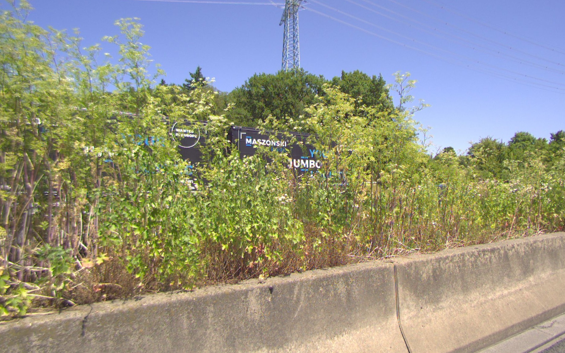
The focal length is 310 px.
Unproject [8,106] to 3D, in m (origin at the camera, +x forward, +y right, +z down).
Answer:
(1.75, -1.53, -0.37)

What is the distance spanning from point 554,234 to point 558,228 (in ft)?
1.87

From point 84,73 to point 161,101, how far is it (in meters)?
0.52

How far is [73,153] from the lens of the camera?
249 cm

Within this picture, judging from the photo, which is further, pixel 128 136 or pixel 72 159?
pixel 72 159

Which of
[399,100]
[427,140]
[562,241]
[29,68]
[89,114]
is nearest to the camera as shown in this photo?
[29,68]

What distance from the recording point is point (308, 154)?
3079mm

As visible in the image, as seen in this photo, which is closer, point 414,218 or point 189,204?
point 189,204

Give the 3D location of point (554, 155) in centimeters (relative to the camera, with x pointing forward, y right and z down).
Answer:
(621, 542, -40)

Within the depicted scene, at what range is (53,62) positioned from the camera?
7.27 feet

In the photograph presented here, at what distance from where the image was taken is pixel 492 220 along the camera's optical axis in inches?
176

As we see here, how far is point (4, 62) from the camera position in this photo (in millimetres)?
1889

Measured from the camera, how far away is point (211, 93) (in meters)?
2.65

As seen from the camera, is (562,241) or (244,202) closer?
(244,202)

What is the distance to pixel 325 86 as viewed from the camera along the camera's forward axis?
270 cm

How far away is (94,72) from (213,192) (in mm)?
1061

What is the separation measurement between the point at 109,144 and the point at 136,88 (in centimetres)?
64

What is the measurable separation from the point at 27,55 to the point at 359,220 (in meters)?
3.37

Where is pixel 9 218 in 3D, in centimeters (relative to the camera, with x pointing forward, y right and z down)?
(241, -210, 31)

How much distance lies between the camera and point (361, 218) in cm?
364

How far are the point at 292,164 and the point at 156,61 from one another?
1635 millimetres

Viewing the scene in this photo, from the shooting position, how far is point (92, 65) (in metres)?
2.22

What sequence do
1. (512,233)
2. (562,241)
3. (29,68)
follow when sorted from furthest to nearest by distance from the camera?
(562,241) → (512,233) → (29,68)
